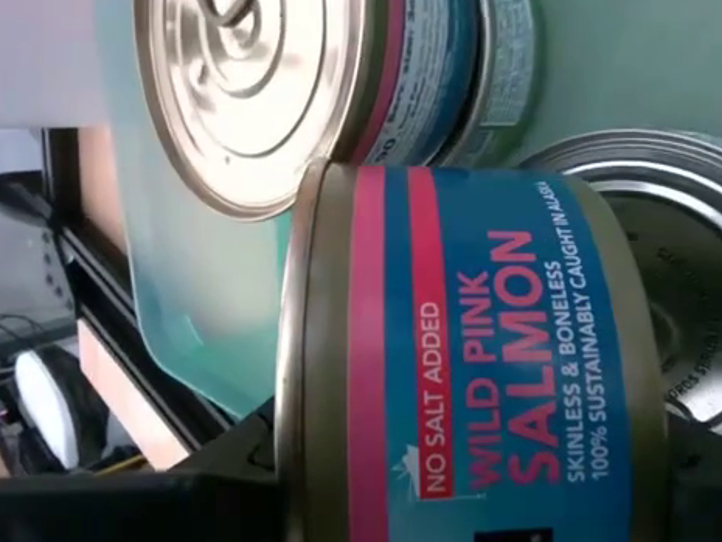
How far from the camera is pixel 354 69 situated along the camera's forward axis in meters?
0.107

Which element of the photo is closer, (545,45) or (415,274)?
(415,274)

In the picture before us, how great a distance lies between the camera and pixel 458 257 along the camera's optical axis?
6.6 cm

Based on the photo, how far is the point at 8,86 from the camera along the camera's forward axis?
26.7 cm

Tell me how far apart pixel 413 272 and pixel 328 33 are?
0.069 m

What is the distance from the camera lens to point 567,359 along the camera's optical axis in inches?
2.31

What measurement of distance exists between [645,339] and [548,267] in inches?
0.58

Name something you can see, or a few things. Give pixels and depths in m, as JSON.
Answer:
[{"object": "salmon can", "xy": [468, 350], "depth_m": 0.058}]

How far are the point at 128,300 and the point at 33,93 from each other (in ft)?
0.498

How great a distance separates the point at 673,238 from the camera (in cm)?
10.8

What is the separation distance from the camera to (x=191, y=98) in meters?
0.146

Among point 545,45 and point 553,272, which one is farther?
point 545,45

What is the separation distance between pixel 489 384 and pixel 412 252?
0.020 m

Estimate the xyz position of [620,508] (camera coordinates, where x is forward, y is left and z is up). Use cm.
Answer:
(5.6, -3.0, -2.8)

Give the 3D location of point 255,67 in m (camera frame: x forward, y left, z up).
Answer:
(0.126, 0.026, 0.050)

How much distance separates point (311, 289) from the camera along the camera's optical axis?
2.51 inches

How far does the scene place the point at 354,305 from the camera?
6.1 centimetres

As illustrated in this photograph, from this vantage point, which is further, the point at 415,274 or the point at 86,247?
the point at 86,247
